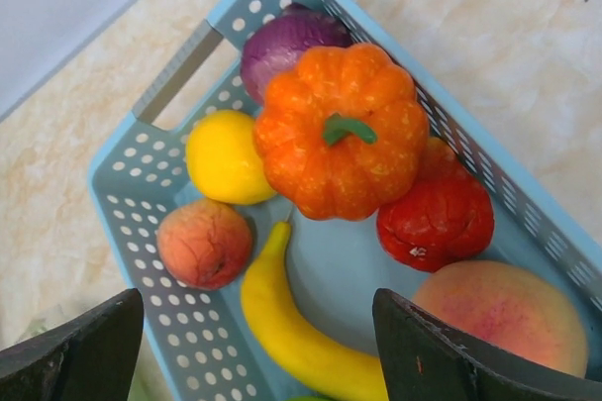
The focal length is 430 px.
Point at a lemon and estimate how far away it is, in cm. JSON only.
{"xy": [224, 158], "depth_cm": 27.6}
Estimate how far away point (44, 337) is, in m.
0.10
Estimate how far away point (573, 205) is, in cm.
22.5
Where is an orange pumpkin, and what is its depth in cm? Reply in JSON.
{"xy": [342, 129], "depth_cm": 17.6}
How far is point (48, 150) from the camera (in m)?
0.50
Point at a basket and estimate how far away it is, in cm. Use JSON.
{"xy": [147, 197], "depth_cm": 34.9}
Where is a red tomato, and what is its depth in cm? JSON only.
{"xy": [436, 220], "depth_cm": 20.4}
